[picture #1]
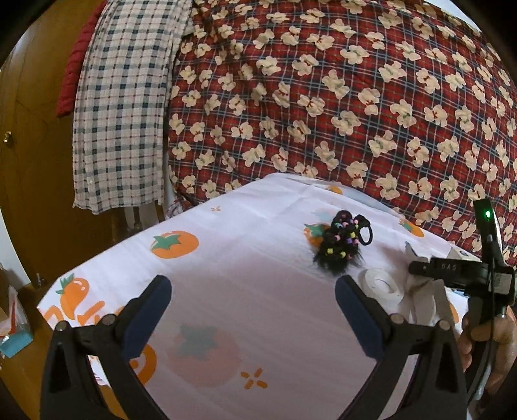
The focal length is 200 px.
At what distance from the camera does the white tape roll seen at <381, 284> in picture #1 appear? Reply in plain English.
Roughly 20.9cm.
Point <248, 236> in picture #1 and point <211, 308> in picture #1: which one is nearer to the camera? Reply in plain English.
Point <211, 308> in picture #1 is in front.
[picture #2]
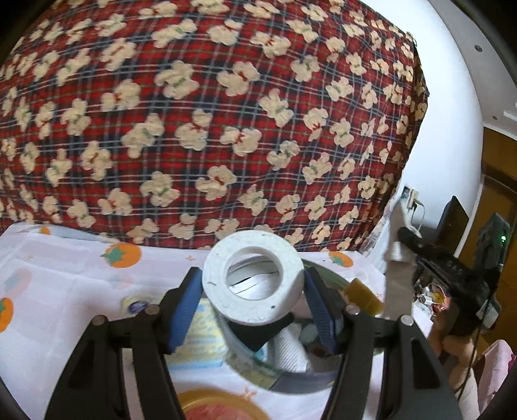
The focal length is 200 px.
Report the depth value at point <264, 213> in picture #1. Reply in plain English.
Roughly 33.7cm.
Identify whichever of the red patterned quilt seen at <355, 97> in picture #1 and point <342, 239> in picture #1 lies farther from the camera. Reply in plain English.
Looks like the red patterned quilt seen at <355, 97> in picture #1.
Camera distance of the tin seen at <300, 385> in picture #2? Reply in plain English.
16.8cm, roughly.
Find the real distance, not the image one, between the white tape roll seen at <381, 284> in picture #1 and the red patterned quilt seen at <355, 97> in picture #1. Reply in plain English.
Close to 43.8cm.
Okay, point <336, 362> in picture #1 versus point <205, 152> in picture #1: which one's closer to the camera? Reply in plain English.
Point <336, 362> in picture #1, it seems.
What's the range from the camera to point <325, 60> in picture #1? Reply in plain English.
Approximately 36.7cm.
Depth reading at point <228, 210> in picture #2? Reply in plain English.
About 42.3cm from the camera.
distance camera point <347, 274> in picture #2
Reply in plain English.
I'd estimate 50.7cm.
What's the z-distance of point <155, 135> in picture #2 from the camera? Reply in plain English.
Maybe 29.5cm.
